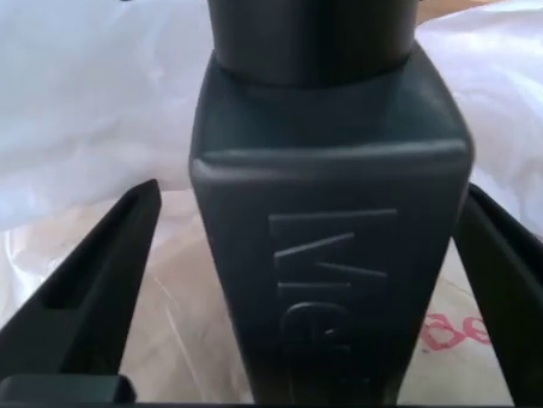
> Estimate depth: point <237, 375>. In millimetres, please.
137 mm
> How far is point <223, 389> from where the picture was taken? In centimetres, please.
13.4 cm
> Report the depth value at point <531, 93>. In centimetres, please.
16.6 cm
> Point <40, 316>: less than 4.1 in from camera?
yes
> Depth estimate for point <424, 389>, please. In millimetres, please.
143 mm
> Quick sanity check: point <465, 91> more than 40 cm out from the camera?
no
